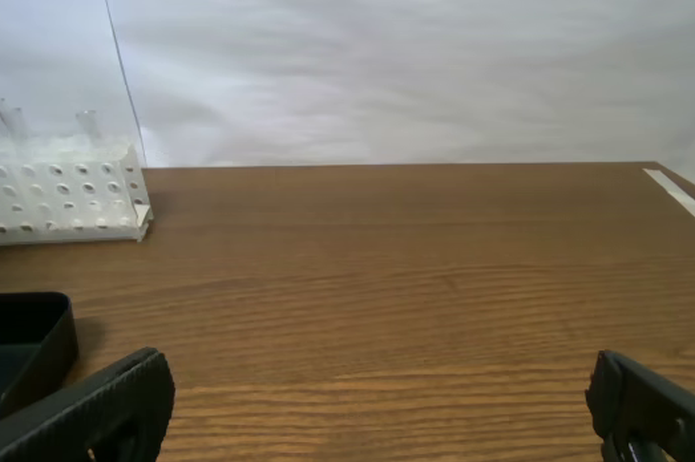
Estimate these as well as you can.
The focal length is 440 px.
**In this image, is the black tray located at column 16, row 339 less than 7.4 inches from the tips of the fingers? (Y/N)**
N

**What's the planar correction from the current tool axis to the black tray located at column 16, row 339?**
left by 10.6 inches, down by 5.4 inches

